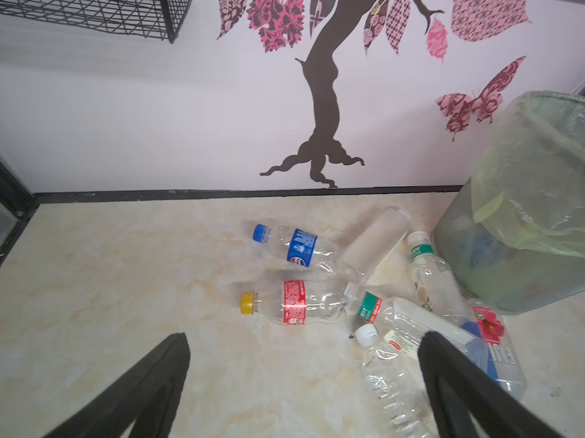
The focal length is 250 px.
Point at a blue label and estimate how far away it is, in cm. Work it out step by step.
Pixel: (301, 247)
Edges: (296, 263), (306, 232)
Size in the image = sqrt((306 - 296)^2 + (263 - 232)^2) = 33 px
True size: about 5.3 cm
Depth = focal length * true size / size in the image = 250 * 5.3 / 33 = 40.2 cm
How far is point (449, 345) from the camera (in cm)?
8.2
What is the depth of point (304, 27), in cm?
38.3
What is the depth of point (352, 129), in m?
0.536
